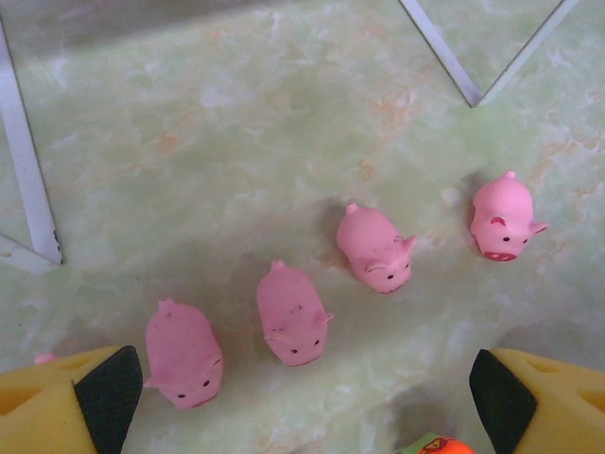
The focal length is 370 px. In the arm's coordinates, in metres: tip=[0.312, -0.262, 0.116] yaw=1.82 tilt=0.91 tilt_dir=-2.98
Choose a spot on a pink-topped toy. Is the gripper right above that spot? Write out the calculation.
Pink-topped toy: at (503, 226)
Spot straight below the gripper: (286, 359)
Gap right in the picture ≈ 0.114 m
Gap up in the picture ≈ 0.069 m
Picture right, in the arm's axes = (cos(yaw), sin(yaw)) = (cos(1.82), sin(1.82)) = (-0.247, 0.969)
Picture up, in the arm's axes = (-sin(yaw), cos(yaw)) = (-0.969, -0.247)
Move = gap right × picture right + gap up × picture up = 0.114 × (-0.247, 0.969) + 0.069 × (-0.969, -0.247) = (-0.095, 0.093) m
New position = tip + move = (0.312, -0.262) + (-0.095, 0.093) = (0.217, -0.169) m
Length of the move = √((-0.095)² + 0.093²) = 0.133 m
Lined up (within 0.02 m)? 0.133 ≥ 0.02, so no
